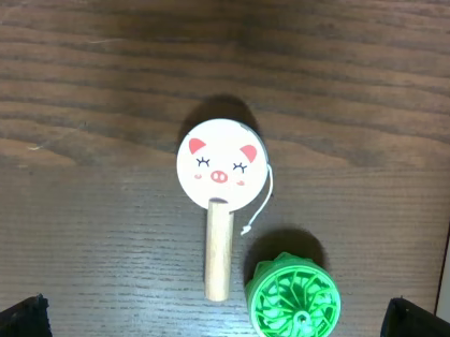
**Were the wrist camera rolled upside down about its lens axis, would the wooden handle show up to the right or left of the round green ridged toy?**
Right.

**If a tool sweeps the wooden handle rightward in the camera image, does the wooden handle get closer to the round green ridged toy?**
Yes.

